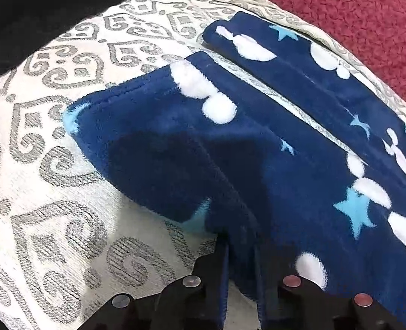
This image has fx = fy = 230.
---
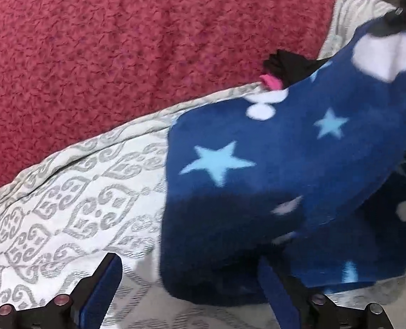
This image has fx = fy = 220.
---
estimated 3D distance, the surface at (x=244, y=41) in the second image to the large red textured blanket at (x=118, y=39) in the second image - 9 inches.
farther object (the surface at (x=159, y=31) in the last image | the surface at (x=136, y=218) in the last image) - The surface at (x=159, y=31) in the last image.
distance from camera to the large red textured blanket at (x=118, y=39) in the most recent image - 12 inches.
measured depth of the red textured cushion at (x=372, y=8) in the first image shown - 12 inches.
